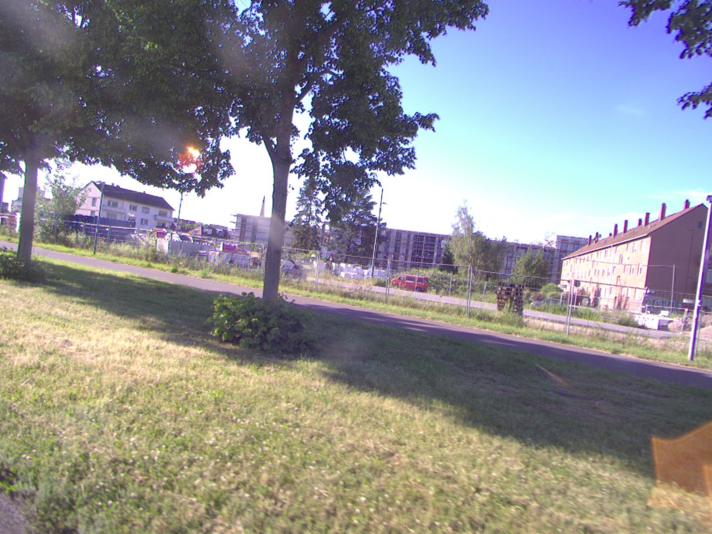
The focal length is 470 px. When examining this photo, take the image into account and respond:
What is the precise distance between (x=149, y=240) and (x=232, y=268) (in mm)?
6498

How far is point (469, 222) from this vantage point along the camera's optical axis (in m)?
64.2

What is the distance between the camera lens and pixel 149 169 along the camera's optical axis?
1578 centimetres

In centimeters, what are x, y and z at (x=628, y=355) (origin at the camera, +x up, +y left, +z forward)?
(-237, -763, 1280)

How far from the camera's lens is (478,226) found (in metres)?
69.1

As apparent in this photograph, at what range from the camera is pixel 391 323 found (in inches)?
544

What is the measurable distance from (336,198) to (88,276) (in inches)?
433

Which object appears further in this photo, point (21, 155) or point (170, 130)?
point (21, 155)

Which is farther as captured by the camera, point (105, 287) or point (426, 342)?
point (105, 287)

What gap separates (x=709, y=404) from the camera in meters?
7.57

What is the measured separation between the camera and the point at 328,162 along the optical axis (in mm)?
9984

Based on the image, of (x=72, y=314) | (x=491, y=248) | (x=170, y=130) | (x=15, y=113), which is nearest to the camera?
(x=72, y=314)

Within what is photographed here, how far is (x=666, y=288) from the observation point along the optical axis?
5104 centimetres

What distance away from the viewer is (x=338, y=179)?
10.2 m

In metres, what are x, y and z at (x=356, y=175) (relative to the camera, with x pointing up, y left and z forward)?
(2.00, -0.02, 10.65)

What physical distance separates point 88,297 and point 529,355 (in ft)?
34.0

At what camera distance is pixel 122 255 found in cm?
2977

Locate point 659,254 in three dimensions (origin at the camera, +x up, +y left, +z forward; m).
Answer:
(1.36, -33.88, 51.34)

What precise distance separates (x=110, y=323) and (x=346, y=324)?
212 inches

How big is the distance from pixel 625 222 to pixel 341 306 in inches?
2753

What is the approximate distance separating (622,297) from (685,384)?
57.2 meters

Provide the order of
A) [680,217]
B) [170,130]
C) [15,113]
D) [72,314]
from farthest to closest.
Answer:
[680,217]
[15,113]
[170,130]
[72,314]

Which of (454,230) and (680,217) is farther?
(454,230)
